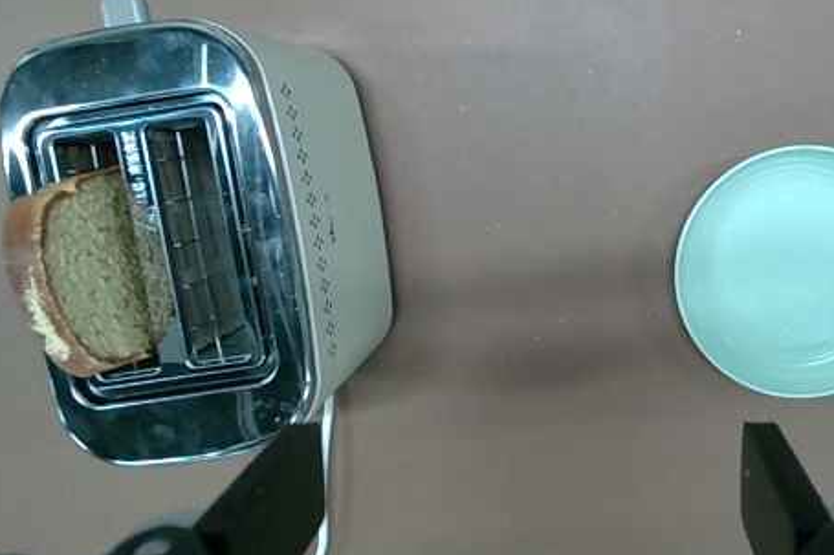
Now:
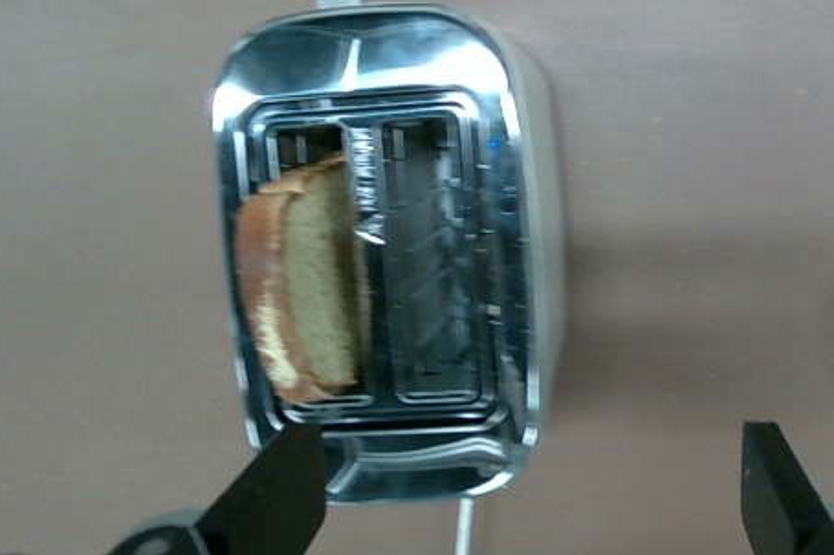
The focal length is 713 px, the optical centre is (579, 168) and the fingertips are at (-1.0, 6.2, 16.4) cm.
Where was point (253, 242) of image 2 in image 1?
[17, 235]
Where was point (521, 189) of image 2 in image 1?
[268, 173]
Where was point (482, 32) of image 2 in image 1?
[226, 40]
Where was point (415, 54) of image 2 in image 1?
[168, 64]
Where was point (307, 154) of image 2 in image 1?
[98, 160]
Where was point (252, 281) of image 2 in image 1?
[18, 268]
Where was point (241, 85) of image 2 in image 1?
[18, 102]
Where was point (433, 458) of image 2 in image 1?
[223, 416]
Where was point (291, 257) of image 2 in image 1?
[59, 247]
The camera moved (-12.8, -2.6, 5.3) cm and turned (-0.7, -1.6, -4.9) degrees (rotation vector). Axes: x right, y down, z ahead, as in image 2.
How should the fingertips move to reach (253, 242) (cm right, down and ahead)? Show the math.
Same point in image 1: (17, 235)
Lens distortion: small
Without the rotation = (17, 235) rotated by (0.7, 1.6, 4.9) degrees = (46, 179)
Shift in x = 46 - 253 = -207 px
Pixels from centre = 46 - 579 = -533 px
Depth = (focal length * move right - pixels from centre * move ahead) / shift = (713 * (-12.8) - (-533) * 5.3) / (-207) = (-9126.4 - (-2824.9)) / (-207) = -6301.5 / (-207) = 30.4 cm
Right of the camera = (x - centre x) * depth / focal length = (253 - 579) * 30.4 / 713 = -13.9 cm
Down from the camera = (y - centre y) * depth / focal length = (242 - 168) * 30.4 / 713 = 3.2 cm
Offset = (right, down, depth) - fingertips = (-13.9, 3.2, 30.4) - (-1.0, 6.2, 16.4) = (-12.9, -3.0, 14.0) cm
Would the fingertips close on that exact spot? no
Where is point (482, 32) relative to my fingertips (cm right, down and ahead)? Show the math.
Same point in image 1: (226, 40)
Lens distortion: small
Without the rotation = (226, 40) rotated by (0.7, 1.6, 4.9) degrees = (262, 4)
Shift in x = 262 - 482 = -220 px
Pixels from centre = 262 - 579 = -317 px
Depth = (focal length * move right - pixels from centre * move ahead) / shift = (713 * (-12.8) - (-317) * 5.3) / (-220) = (-9126.4 - (-1680.1)) / (-220) = -7446.3 / (-220) = 33.8 cm
Right of the camera = (x - centre x) * depth / focal length = (482 - 579) * 33.8 / 713 = -4.6 cm
Down from the camera = (y - centre y) * depth / focal length = (32 - 168) * 33.8 / 713 = -6.4 cm
Offset = (right, down, depth) - fingertips = (-4.6, -6.4, 33.8) - (-1.0, 6.2, 16.4) = (-3.6, -12.6, 17.4) cm
Would the fingertips close on that exact spot? no
